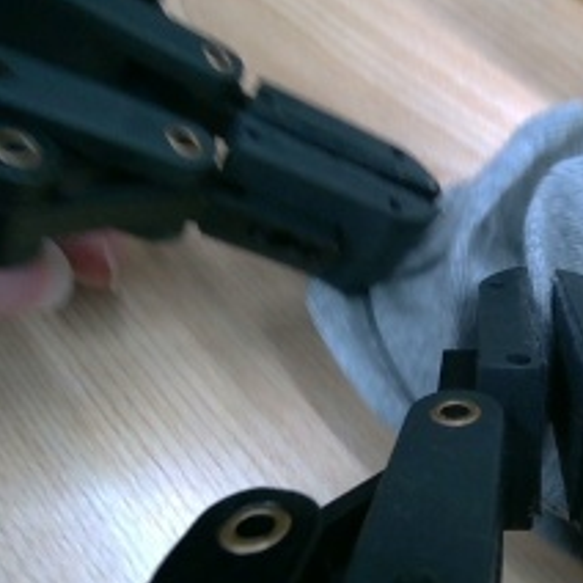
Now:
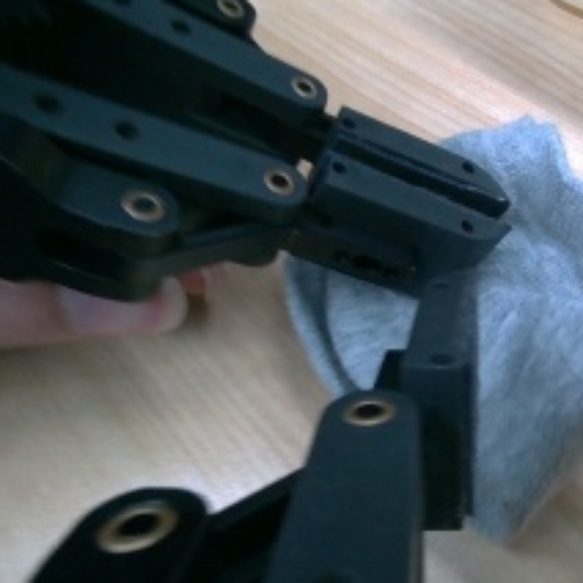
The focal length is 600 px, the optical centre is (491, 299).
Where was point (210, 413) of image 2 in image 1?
[186, 424]
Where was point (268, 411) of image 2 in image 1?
[250, 424]
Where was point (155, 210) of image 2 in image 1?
moved
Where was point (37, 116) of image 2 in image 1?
moved
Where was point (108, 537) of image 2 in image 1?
on the gripper
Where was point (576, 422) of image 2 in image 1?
out of view
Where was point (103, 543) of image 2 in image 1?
on the gripper
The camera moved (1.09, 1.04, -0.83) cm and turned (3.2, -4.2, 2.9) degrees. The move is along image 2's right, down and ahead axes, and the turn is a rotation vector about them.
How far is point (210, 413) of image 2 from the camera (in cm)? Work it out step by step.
Match in image 1: (186, 424)
Lens distortion: small
Without the rotation = (186, 424) rotated by (-3.2, 4.2, -2.9) degrees = (243, 469)
Disparity in y = 469 - 413 = 56 px
Pixels from centre = 469 - 299 = 170 px
Depth = (focal length × move down - pixels from centre × move ahead) / disparity = (600 × 1.04 - 170 × (-0.83)) / 56 = (624 - (-141.1)) / 56 = 765.1 / 56 = 13.7 cm
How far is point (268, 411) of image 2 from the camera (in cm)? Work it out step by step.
Match in image 1: (250, 424)
Lens distortion: small
Without the rotation = (250, 424) rotated by (-3.2, 4.2, -2.9) degrees = (304, 467)
Disparity in y = 467 - 411 = 56 px
Pixels from centre = 467 - 299 = 168 px
Depth = (focal length × move down - pixels from centre × move ahead) / disparity = (600 × 1.04 - 168 × (-0.83)) / 56 = (624 - (-139.44)) / 56 = 763.44 / 56 = 13.6 cm
